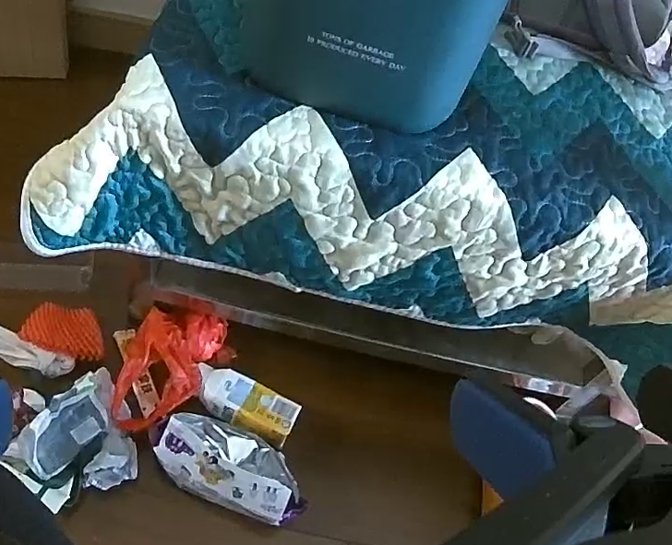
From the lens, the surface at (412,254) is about 61.2 centimetres away.
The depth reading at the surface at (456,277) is 63.0 centimetres.
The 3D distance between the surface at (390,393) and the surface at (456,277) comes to 28.9 centimetres.
